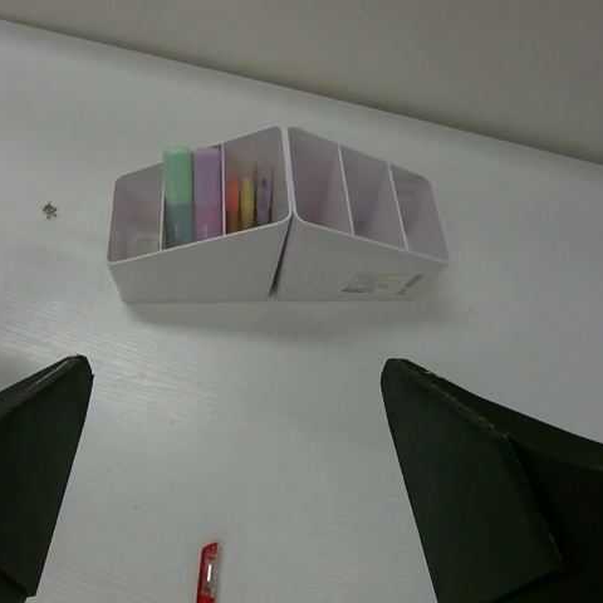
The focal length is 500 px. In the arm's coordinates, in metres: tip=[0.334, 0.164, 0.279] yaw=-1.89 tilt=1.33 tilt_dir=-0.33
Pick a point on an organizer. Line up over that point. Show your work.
Organizer: pixel (381, 206)
Where the gripper would land: (223, 485)
Offset right in the image ≈ 0.141 m
Offset up in the image ≈ 0.231 m
Image right, in the arm's axes = (cos(yaw), sin(yaw)) = (cos(-1.89), sin(-1.89)) = (-0.314, -0.949)
Image up, in the arm's axes = (-sin(yaw), cos(yaw)) = (0.949, -0.314)
Move = offset right × image right + offset up × image up = 0.141 × (-0.314, -0.949) + 0.231 × (0.949, -0.314) = (0.175, -0.206) m
Goal = tip + move = (0.334, 0.164) + (0.175, -0.206) = (0.509, -0.042) m
Length of the move = √(0.175² + (-0.206)²) = 0.270 m
Lined up before moving (within 0.02 m)? 0.270 ≥ 0.02, so no
